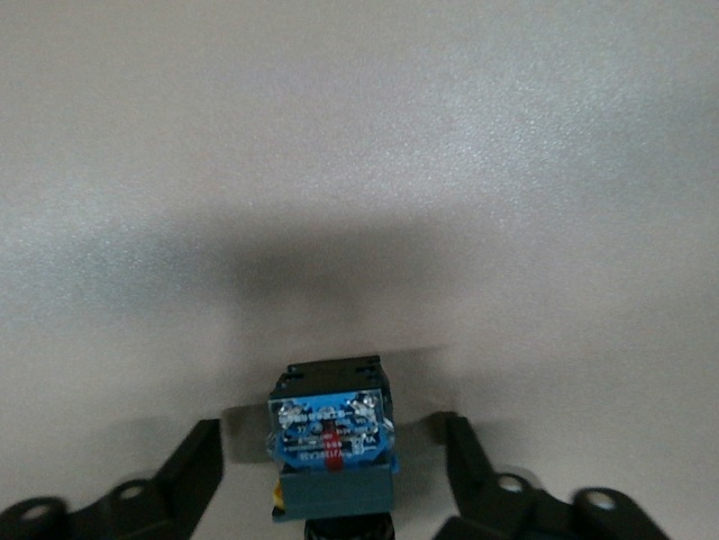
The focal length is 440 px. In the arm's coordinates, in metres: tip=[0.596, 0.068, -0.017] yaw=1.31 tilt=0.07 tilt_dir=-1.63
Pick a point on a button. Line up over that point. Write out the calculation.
Button: pixel (331, 443)
Where the gripper would land: (333, 430)
Error right in the image ≈ 0.004 m
Error up in the image ≈ 0.015 m (as if seen from straight overhead; perspective puts the point's pixel below the landing spot)
Image right, in the arm's axes = (cos(yaw), sin(yaw)) = (cos(1.31), sin(1.31)) = (0.258, 0.966)
Image up, in the arm's axes = (-sin(yaw), cos(yaw)) = (-0.966, 0.258)
Move = error right * image right + error up * image up = 0.004 * (0.258, 0.966) + 0.015 * (-0.966, 0.258) = (-0.013, 0.008) m
New position = tip + move = (0.596, 0.068) + (-0.013, 0.008) = (0.583, 0.076) m
Distance to move = sqrt((-0.013)^2 + 0.008^2) = 0.015 m
Already lined up (within 0.02 m)? 0.015 < 0.02, so yes
